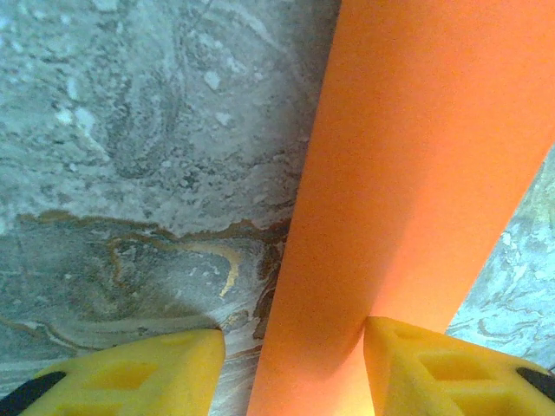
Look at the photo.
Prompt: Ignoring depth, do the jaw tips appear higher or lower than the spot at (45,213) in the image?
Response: lower

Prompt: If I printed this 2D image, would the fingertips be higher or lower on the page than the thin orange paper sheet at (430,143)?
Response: lower

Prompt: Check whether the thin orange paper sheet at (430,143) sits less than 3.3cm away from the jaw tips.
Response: no

